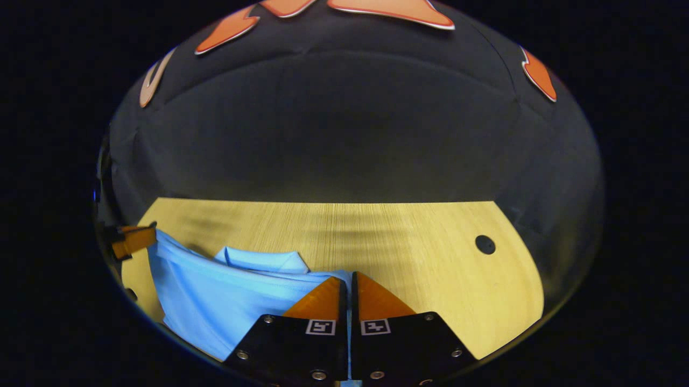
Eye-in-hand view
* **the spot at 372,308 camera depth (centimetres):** 8.3
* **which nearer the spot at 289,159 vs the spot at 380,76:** spot at 380,76
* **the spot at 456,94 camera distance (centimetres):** 15.5
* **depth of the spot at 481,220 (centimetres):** 29.2
